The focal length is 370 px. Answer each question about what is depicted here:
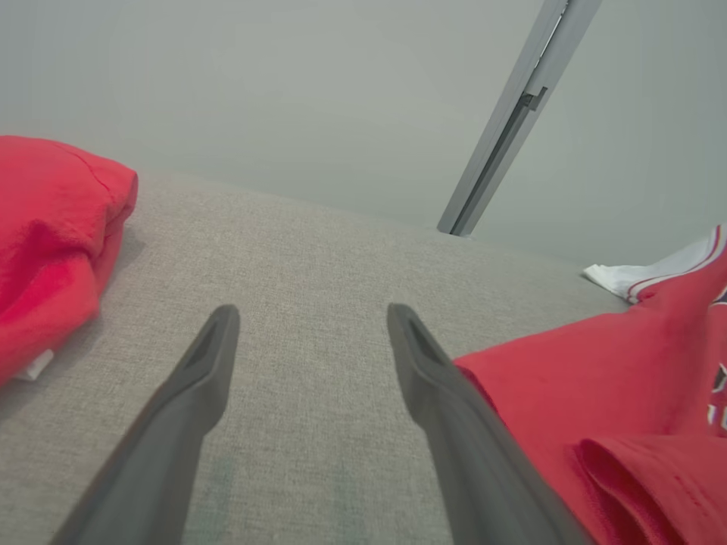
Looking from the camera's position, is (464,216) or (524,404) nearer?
(524,404)

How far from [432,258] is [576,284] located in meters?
0.150

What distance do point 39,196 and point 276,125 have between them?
1.522 feet

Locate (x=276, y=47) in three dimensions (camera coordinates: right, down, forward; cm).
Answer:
(-12.1, -31.7, 50.3)

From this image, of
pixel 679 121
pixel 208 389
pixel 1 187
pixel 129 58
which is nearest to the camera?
pixel 208 389

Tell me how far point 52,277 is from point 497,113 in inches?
23.64

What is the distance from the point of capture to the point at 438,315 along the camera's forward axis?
0.252 metres

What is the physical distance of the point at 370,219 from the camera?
36.3 centimetres

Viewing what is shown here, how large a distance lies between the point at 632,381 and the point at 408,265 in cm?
15.6

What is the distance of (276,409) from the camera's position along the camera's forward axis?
0.160m

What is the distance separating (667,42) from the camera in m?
0.531

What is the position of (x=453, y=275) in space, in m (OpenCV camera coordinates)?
(0.071, 0.003, 0.308)

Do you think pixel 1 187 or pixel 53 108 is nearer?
pixel 1 187

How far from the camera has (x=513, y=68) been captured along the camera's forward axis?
0.544 m

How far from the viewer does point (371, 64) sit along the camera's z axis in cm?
52.6

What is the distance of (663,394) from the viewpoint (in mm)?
239

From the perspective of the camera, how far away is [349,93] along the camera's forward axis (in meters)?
0.548

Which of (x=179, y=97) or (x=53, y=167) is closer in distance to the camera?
(x=53, y=167)

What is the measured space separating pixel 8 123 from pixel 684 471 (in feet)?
2.871

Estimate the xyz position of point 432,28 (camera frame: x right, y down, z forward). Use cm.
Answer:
(9.2, -33.0, 50.5)

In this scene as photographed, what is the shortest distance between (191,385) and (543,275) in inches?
14.01

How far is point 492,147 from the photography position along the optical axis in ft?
2.017

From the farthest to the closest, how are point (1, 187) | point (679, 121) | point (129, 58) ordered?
point (679, 121)
point (129, 58)
point (1, 187)
